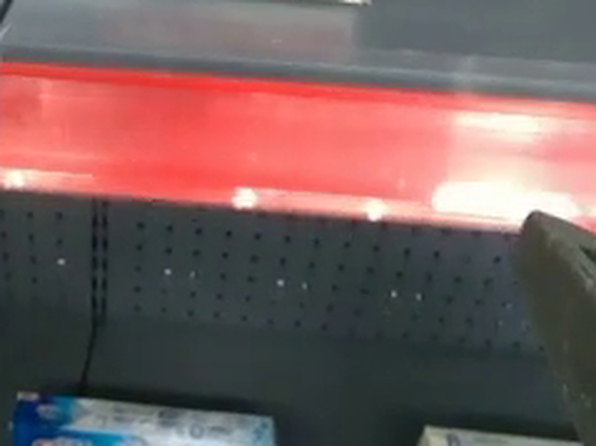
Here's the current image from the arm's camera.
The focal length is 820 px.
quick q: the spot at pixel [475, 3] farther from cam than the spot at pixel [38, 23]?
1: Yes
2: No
1
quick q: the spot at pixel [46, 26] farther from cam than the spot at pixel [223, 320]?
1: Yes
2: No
2
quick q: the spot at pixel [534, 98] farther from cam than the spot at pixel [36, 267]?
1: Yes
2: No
2
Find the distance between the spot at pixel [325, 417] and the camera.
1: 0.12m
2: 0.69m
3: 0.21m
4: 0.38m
2
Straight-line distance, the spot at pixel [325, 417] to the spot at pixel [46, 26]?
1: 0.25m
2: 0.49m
2
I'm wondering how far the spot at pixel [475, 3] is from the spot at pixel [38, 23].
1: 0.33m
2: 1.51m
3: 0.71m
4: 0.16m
4
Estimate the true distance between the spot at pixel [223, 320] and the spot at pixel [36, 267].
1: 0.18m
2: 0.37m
1
